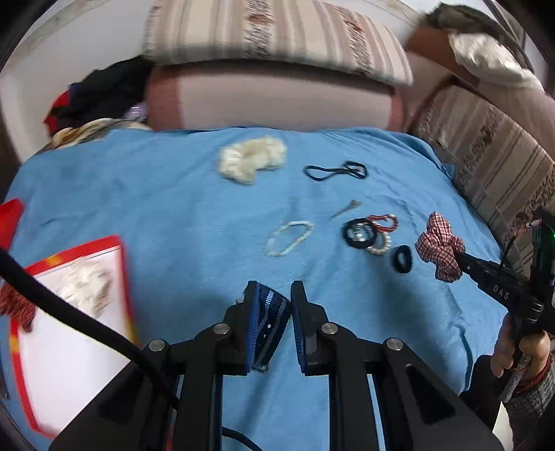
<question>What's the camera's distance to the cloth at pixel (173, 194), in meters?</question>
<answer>Close to 0.314 meters.</answer>
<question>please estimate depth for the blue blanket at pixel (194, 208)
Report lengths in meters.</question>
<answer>0.300 meters from the camera.</answer>
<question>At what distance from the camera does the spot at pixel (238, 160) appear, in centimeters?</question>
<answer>34.3 centimeters from the camera.</answer>
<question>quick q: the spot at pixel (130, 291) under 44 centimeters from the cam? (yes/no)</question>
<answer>yes</answer>
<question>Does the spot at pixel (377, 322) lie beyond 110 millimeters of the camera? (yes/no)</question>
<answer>yes</answer>
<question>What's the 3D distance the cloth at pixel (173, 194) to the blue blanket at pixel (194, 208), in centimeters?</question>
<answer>Around 5.3 centimeters, point to point.</answer>
